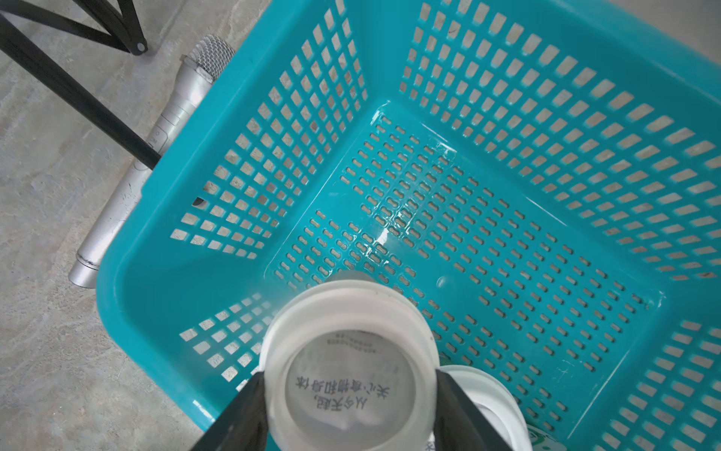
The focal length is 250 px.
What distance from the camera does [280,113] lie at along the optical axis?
158 mm

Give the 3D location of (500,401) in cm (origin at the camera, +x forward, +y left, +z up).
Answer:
(13.4, -8.0, -8.2)

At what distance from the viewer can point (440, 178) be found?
22.1 cm

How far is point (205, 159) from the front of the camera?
0.138m

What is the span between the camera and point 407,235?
22.1cm

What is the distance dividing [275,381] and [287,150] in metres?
0.142

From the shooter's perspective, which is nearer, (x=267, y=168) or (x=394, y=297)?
(x=394, y=297)

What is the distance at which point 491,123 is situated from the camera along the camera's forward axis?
0.190 meters

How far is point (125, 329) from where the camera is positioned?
0.432 feet

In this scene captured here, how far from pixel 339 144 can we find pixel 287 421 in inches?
7.52

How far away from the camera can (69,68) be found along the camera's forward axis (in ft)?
0.944

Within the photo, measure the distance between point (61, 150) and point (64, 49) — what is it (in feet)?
0.371

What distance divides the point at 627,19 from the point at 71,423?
0.488 meters

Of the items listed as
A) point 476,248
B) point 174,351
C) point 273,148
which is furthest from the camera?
point 476,248

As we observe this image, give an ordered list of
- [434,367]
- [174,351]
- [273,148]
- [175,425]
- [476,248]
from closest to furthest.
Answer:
[434,367]
[174,351]
[273,148]
[476,248]
[175,425]

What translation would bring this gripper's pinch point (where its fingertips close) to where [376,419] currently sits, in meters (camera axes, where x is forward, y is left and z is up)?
(-0.003, -0.009, -0.011)

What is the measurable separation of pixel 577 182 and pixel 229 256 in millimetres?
260

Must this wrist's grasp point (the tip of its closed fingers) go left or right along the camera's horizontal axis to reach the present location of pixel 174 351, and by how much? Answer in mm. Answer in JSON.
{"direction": "left", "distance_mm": 95}

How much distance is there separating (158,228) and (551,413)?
30.4cm

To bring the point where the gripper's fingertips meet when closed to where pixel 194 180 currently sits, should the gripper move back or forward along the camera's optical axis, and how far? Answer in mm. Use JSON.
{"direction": "forward", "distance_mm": 44}

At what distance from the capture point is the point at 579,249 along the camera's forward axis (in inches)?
8.15

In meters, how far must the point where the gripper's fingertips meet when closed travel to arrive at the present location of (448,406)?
0.034

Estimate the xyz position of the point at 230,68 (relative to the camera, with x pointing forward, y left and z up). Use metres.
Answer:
(0.133, 0.063, 0.083)

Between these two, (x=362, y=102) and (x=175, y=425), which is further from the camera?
(x=175, y=425)

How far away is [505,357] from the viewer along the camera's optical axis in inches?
8.12

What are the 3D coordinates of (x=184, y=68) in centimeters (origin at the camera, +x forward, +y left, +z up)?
(22.2, 14.5, 13.8)

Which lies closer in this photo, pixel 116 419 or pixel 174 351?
pixel 174 351
